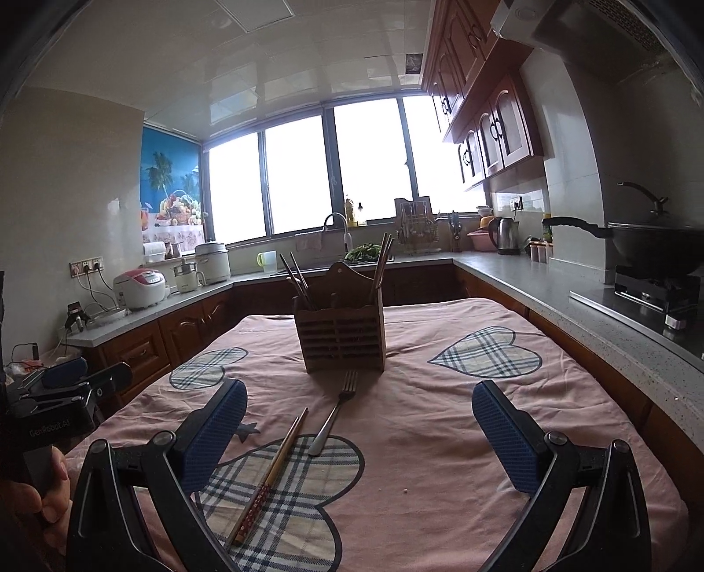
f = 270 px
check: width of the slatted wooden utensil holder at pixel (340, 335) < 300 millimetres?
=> Yep
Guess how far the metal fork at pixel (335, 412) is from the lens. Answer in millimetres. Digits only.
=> 346
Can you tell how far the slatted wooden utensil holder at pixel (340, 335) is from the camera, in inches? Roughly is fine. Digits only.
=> 18
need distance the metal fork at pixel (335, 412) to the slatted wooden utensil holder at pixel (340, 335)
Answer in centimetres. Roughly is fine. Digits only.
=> 14
